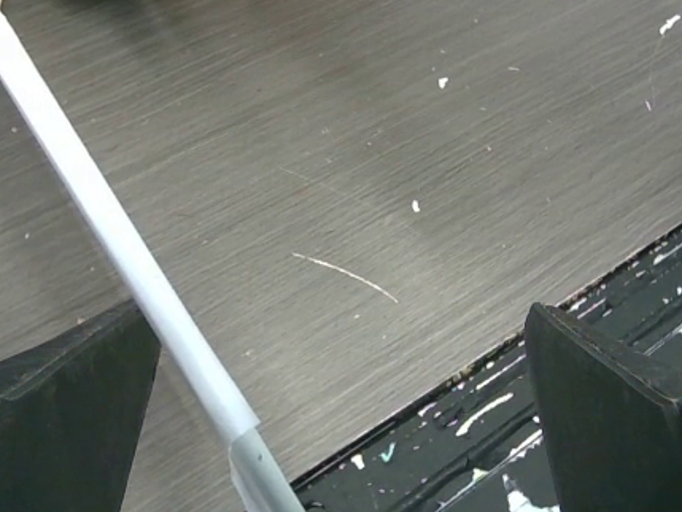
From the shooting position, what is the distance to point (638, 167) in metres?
0.499

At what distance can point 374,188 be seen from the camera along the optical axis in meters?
0.447

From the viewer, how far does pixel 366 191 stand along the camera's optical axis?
0.445 m

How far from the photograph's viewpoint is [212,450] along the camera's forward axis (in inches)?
15.16

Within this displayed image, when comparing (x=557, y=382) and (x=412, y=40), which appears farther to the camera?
(x=412, y=40)

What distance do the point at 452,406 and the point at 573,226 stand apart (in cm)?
17.0

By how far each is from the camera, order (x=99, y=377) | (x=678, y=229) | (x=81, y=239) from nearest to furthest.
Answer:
(x=99, y=377) < (x=81, y=239) < (x=678, y=229)

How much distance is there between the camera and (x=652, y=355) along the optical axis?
1.496 feet

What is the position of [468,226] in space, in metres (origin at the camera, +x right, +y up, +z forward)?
(0.093, 0.022, 0.455)

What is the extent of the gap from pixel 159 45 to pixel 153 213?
0.125 metres

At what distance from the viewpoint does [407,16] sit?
487mm

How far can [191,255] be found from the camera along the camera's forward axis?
410 millimetres

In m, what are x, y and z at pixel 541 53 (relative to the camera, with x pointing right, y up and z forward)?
(0.166, 0.168, 0.506)

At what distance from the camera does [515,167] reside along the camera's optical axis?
475 millimetres

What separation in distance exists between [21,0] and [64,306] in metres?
0.217

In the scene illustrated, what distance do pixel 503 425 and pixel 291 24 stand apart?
328mm

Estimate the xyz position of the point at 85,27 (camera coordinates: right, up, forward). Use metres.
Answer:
(-0.179, 0.160, 0.430)

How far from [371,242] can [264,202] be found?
79 mm

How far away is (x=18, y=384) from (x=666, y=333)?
1.575 feet

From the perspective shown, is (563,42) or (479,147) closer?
(479,147)

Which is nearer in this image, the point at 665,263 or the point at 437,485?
the point at 437,485

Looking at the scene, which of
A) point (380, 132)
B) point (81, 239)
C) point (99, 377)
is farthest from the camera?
point (380, 132)

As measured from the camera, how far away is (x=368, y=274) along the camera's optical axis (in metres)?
0.431
